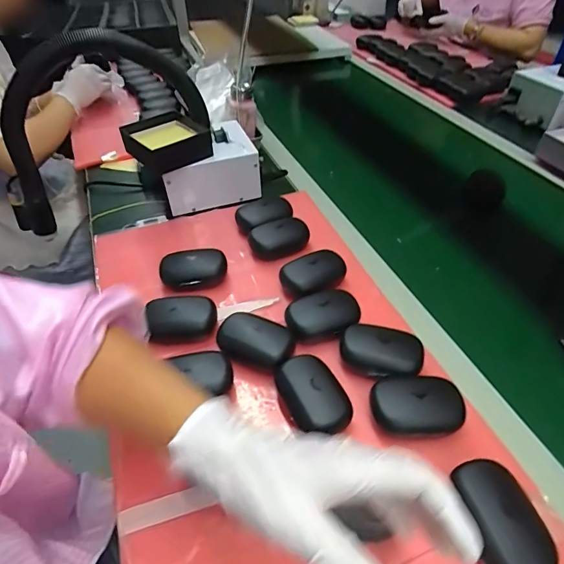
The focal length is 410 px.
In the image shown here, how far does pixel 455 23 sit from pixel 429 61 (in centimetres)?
33.0

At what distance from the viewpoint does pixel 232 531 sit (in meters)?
0.336

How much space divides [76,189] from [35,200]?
1.670 ft

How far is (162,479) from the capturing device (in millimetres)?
399

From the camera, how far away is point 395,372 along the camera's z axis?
414mm

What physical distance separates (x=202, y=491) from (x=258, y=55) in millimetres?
1150

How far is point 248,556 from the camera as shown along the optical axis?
325mm

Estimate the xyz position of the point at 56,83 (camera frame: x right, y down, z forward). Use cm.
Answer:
(-60.9, -53.6, 110.9)

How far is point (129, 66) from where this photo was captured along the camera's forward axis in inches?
42.02

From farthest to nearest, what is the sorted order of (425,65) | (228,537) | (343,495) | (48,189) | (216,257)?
(425,65) > (48,189) > (216,257) > (228,537) > (343,495)

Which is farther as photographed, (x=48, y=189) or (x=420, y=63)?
(x=420, y=63)

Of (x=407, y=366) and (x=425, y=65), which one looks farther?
(x=425, y=65)

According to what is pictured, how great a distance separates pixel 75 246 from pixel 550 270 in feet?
4.204

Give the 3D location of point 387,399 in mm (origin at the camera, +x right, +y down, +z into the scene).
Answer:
(100, 111, 389)

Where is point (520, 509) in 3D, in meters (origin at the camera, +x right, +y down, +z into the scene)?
(0.182, 0.173, 0.313)

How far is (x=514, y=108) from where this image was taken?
93.9cm

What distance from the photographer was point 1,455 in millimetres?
231

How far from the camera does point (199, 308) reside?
1.597ft

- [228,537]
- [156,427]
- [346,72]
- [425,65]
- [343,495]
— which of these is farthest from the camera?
[346,72]

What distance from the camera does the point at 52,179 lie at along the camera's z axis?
1.047 m

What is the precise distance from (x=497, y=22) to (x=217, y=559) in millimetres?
1651

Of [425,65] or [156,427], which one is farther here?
[425,65]

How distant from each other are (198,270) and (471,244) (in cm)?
106.7
